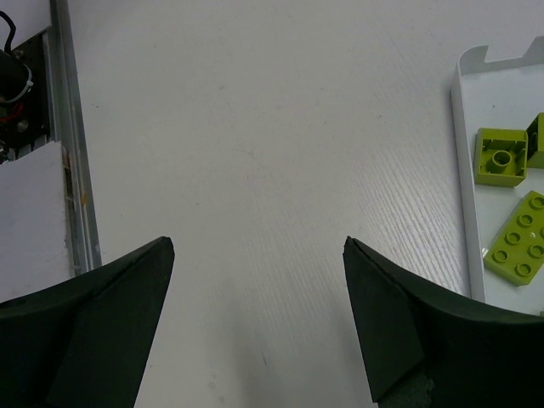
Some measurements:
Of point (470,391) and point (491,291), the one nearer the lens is point (470,391).
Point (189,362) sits 31.3 centimeters from the camera.
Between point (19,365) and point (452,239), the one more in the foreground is point (19,365).
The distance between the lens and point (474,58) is 28.4 centimeters.
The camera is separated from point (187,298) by 33.2 centimeters.
